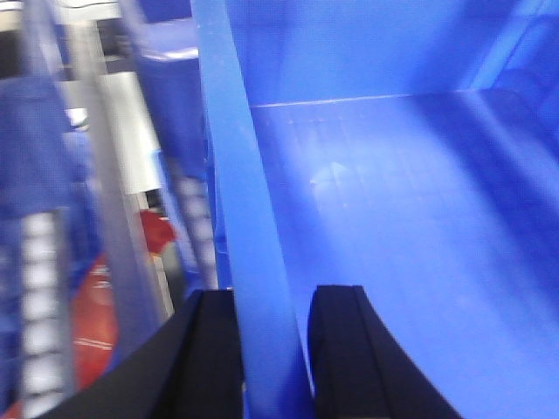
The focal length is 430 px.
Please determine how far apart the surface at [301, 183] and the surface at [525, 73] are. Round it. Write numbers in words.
Twenty-four centimetres
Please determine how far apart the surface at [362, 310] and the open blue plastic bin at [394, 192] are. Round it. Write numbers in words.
Twenty-six centimetres
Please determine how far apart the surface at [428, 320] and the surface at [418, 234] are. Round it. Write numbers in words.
Six centimetres
